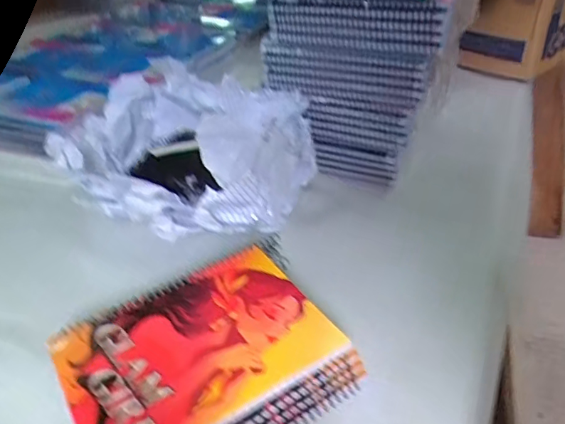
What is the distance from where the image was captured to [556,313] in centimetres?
141.6

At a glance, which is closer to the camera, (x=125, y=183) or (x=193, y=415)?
(x=193, y=415)

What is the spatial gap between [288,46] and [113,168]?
268 millimetres

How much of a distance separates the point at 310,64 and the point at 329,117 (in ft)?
0.216

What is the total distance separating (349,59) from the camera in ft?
1.819

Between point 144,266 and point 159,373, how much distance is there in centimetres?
24.8

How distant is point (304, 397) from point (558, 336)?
126.8cm

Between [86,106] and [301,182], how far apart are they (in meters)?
0.397

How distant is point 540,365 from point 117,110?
1.252m

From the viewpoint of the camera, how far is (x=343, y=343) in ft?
1.288

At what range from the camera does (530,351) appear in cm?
135.0

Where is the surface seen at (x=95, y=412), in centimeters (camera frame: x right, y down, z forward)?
(-13.0, 13.9, 35.0)

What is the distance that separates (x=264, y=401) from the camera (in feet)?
1.151

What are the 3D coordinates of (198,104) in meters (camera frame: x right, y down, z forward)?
(-0.102, -0.132, 0.617)

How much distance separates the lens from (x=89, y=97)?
784mm

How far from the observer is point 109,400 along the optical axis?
1.173 ft

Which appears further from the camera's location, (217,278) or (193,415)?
(217,278)

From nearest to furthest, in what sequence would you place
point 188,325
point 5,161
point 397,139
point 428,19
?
1. point 188,325
2. point 428,19
3. point 397,139
4. point 5,161

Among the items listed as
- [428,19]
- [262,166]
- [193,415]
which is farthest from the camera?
[262,166]

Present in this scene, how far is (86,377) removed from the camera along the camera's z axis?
1.237 ft

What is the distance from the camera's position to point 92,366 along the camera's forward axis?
1.260 ft

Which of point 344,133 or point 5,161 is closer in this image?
point 344,133

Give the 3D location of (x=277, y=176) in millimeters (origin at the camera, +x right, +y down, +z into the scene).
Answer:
(-6, -38, 538)
